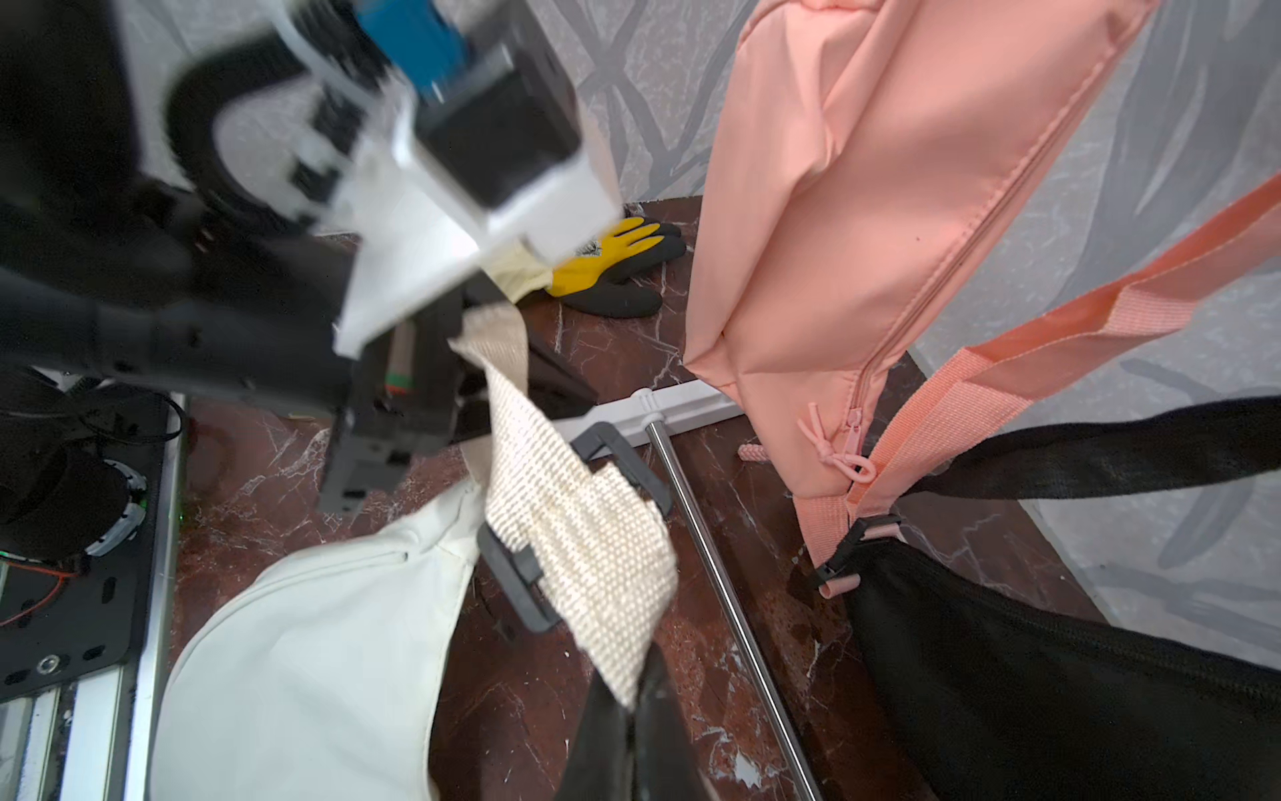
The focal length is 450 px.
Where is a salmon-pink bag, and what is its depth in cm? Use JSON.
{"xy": [901, 118], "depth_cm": 17.0}
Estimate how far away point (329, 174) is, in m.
0.110
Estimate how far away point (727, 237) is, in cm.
22.3
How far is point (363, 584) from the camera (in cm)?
28.4
